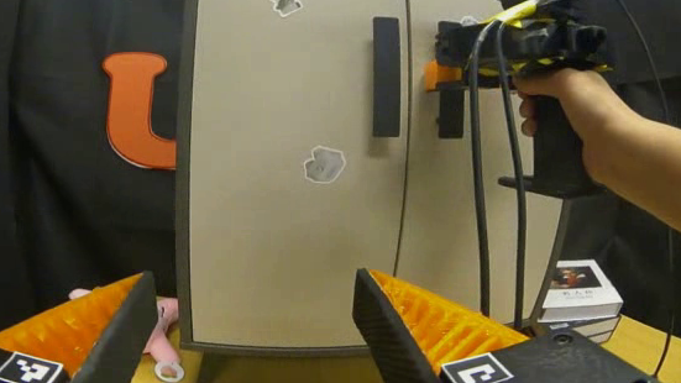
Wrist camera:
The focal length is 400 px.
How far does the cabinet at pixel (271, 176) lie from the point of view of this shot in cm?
41 centimeters from the camera.
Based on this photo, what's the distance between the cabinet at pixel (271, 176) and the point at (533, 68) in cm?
That's roughly 28 centimeters.
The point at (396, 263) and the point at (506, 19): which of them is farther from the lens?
The more distant is the point at (396, 263).
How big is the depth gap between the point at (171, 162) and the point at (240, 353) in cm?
My estimate is 31 centimeters.
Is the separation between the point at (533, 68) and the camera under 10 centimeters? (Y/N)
N.
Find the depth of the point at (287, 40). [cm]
The point at (287, 40) sits about 37 centimeters away.
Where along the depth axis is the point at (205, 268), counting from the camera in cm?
43 centimeters.
